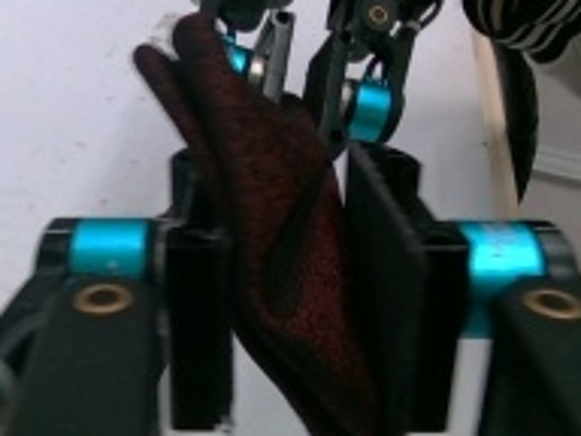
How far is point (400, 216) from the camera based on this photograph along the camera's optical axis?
8.6 centimetres

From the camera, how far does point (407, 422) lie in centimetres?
8.5

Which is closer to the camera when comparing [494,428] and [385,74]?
[494,428]

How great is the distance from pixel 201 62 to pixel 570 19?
24.9cm

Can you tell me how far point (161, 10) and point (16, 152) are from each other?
0.169 metres

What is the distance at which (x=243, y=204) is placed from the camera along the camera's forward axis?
0.089 meters

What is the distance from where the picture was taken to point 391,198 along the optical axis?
9.0cm

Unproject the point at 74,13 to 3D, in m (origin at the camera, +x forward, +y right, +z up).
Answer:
(0.432, -0.150, 0.141)

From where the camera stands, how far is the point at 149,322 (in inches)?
2.65

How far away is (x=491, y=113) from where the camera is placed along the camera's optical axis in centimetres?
42.6

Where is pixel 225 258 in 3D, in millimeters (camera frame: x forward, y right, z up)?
(82, -8, -5)

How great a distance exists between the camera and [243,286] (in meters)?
0.084

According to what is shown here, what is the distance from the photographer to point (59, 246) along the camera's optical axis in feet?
0.265

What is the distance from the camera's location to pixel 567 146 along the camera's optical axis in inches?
61.64

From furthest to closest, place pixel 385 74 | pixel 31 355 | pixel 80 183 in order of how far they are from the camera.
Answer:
pixel 80 183 → pixel 385 74 → pixel 31 355

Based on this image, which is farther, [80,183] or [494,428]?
[80,183]

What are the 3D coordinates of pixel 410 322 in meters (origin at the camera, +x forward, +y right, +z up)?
(0.081, 0.014, -0.012)

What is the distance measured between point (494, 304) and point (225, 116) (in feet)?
0.144

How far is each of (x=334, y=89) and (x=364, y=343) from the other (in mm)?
90

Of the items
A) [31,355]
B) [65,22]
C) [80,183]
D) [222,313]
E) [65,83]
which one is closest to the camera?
[31,355]

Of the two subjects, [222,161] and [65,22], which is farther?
[65,22]

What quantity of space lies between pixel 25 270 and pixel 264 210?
0.760ft
